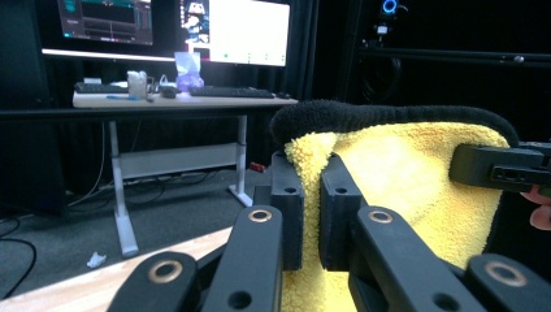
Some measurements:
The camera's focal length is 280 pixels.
yellow cloth position in the image:
<404, 176>
range pixel <38, 242> to the monitors seen at <169, 29>:
124 centimetres.
pixel <272, 81> z distance from camera:
230 centimetres.
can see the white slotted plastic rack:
0.
camera depth of the keyboard seen at <230, 91>:
148 centimetres.
